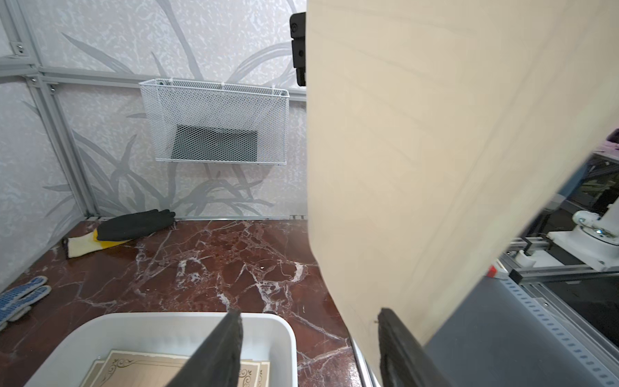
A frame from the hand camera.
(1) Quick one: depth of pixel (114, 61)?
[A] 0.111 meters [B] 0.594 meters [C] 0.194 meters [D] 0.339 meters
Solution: [B] 0.594 meters
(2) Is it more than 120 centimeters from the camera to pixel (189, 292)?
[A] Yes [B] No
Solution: [B] No
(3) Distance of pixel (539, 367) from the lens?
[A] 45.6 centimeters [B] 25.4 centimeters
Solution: [A] 45.6 centimeters
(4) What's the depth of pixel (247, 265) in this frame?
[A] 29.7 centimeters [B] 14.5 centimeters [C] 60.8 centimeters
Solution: [C] 60.8 centimeters
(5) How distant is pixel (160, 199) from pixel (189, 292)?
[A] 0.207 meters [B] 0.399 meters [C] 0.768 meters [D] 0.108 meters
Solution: [B] 0.399 meters
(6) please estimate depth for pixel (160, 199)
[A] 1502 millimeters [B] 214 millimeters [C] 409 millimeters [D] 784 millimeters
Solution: [D] 784 millimeters
